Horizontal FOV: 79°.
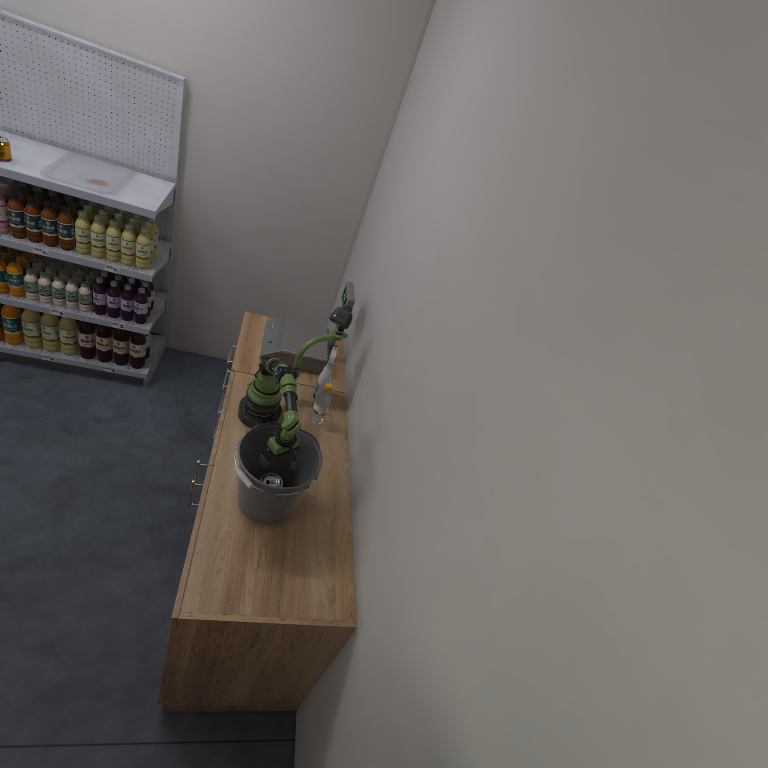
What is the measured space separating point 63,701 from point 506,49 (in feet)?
8.709

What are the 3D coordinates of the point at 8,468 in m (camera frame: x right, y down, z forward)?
(-1.862, 0.419, 2.308)

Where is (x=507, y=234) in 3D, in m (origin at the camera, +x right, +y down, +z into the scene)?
(0.283, -0.342, 1.066)

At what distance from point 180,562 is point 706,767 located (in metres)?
2.279

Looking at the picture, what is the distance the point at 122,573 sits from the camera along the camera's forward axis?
7.009 ft

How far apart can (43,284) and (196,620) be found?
209.4cm

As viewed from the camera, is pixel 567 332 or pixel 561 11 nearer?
pixel 567 332

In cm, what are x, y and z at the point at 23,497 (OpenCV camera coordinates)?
(-172.8, 54.4, 223.2)

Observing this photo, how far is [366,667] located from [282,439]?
2.347 feet

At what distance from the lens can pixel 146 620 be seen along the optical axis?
2031mm

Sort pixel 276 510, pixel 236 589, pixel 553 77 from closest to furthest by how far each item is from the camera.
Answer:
pixel 553 77
pixel 236 589
pixel 276 510

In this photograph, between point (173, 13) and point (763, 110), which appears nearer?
point (763, 110)

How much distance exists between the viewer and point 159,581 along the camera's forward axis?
2.166m

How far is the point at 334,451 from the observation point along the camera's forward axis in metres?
1.986

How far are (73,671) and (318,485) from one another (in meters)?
1.200

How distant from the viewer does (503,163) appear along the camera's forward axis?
45.67 inches

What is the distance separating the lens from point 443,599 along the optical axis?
39.61 inches

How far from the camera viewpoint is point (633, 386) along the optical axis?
638 mm

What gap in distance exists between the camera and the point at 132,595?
2.084 m

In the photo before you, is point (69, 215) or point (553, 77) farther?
point (69, 215)

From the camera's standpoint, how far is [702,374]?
54.6 centimetres

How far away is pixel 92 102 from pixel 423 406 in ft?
7.631

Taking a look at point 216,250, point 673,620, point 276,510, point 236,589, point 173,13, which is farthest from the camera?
point 216,250
